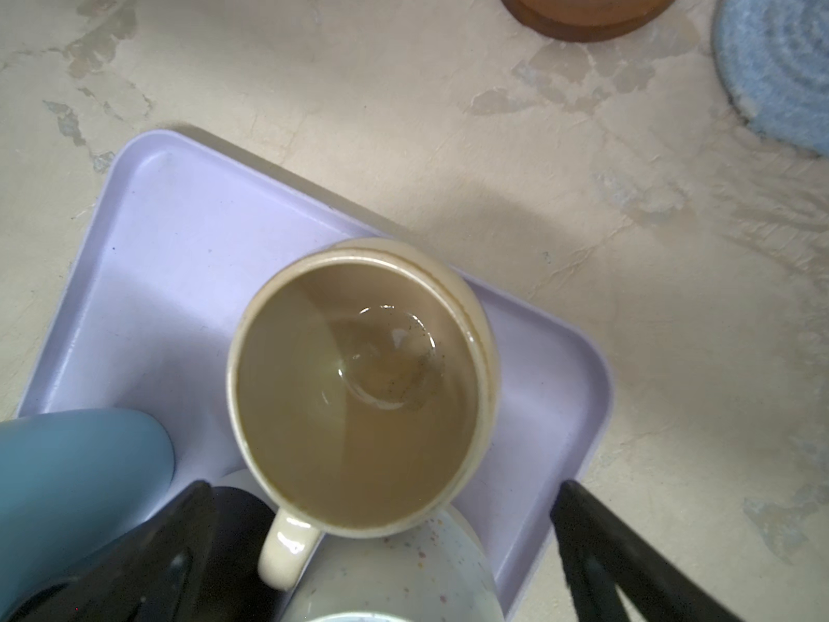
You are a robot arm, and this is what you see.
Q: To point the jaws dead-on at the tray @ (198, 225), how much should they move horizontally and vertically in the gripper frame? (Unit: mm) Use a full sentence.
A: In the tool frame, pointing the fingers straight at the tray @ (198, 225) calls for a shift of 111 mm to the left and 32 mm up.
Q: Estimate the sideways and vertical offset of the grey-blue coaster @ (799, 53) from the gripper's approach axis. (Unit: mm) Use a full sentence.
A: The in-plane displacement from the gripper axis to the grey-blue coaster @ (799, 53) amounts to 201 mm to the right and 113 mm up.
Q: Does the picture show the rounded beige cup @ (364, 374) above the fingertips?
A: Yes.
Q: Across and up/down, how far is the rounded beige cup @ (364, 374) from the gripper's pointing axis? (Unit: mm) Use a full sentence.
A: The in-plane displacement from the gripper axis to the rounded beige cup @ (364, 374) amounts to 9 mm to the left and 28 mm down.
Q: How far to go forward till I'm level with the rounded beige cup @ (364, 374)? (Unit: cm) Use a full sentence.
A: The approach depth from the fingertips to the rounded beige cup @ (364, 374) is about 9.1 cm.
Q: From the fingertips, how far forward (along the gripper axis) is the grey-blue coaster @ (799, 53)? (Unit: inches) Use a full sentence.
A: Moving straight along its axis, the tool tip reaches the level of the grey-blue coaster @ (799, 53) after 5.4 in.
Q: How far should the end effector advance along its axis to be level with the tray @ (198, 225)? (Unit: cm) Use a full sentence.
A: The forward offset of the tray @ (198, 225) from the gripper's fingertips along the gripper's axis is 15.3 cm.
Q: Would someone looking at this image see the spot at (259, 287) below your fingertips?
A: No.
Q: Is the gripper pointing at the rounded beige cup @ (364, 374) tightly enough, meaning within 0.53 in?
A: No.
